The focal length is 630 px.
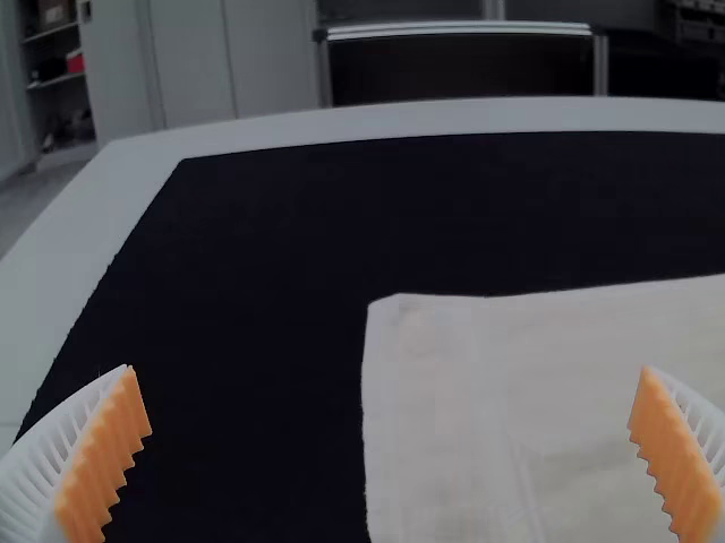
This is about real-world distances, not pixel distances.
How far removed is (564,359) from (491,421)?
0.268ft

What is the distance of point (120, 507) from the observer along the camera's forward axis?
0.314 m

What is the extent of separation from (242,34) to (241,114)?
499 mm

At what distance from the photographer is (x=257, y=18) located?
3.164m

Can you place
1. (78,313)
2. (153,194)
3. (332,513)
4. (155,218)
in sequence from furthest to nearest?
(153,194) → (155,218) → (78,313) → (332,513)

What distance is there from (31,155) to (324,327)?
153.21 inches

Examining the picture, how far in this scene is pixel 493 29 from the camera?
1525 millimetres

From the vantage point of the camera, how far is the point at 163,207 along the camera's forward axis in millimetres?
700

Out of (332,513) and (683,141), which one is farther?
(683,141)

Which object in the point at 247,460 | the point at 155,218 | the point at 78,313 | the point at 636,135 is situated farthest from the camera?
the point at 636,135

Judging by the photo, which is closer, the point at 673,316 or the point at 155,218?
the point at 673,316

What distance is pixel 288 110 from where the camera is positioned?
3448 mm

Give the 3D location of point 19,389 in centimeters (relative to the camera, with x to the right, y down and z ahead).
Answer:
(-30.8, 8.8, 41.5)

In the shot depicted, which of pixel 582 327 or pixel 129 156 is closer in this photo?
pixel 582 327

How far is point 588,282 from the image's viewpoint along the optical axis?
0.504 metres

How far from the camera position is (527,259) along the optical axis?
0.541 m

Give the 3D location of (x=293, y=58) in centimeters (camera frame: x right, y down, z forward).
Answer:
(-57.3, -127.1, 329.3)

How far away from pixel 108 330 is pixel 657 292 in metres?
0.464

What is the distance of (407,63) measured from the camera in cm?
157.4

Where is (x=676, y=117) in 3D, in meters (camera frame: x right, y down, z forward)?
(0.495, -0.292, 0.959)

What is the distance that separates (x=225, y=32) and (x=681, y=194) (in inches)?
124.05

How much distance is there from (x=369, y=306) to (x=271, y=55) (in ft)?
10.357

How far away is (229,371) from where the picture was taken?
0.427m
